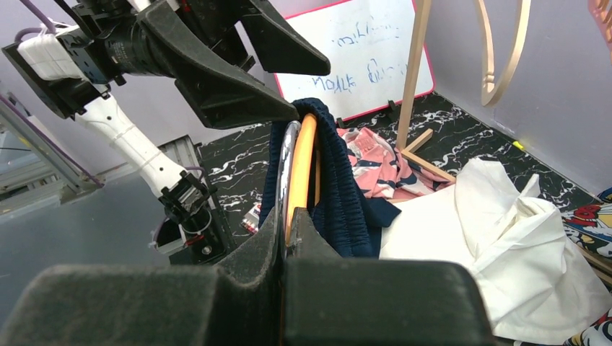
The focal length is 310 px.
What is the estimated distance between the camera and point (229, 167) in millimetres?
809

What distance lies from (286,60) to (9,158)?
101.2 cm

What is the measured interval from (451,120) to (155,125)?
0.805 meters

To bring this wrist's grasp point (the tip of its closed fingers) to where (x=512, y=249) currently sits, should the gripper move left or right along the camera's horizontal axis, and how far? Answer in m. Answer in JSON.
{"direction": "right", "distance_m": 0.326}

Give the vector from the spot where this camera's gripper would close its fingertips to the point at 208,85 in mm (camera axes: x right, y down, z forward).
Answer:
(-66, -86, 85)

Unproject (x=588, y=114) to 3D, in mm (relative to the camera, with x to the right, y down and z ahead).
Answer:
(573, -125, 629)

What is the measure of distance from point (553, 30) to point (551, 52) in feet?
0.143

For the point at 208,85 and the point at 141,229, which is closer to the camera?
the point at 208,85

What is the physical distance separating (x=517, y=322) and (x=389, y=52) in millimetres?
675

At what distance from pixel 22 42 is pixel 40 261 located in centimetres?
48.2

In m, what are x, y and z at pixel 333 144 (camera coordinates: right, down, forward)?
(0.019, -0.023, 0.225)

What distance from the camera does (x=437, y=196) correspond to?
602 millimetres

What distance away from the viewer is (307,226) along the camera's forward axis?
0.109 metres

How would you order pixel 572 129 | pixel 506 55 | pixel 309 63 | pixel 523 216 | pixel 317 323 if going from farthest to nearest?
pixel 506 55 → pixel 572 129 → pixel 523 216 → pixel 309 63 → pixel 317 323

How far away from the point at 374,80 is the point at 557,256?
22.46 inches

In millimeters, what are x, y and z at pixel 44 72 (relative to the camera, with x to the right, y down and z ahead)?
(-379, -150, 447)

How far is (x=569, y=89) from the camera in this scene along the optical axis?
642mm

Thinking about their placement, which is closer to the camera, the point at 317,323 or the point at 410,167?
the point at 317,323

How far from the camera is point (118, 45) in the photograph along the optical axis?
0.937 feet

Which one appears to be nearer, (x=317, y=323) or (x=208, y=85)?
(x=317, y=323)

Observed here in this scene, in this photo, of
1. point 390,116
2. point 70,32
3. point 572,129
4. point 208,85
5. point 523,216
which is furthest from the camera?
point 390,116

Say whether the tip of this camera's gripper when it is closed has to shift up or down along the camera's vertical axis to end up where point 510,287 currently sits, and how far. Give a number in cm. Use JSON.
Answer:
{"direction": "down", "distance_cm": 15.6}

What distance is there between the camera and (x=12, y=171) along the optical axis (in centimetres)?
84.1

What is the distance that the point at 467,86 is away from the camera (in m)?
0.863

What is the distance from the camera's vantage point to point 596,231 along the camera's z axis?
1.864 ft

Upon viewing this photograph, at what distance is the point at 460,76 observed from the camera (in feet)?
2.865

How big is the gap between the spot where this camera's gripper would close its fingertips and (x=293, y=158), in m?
0.048
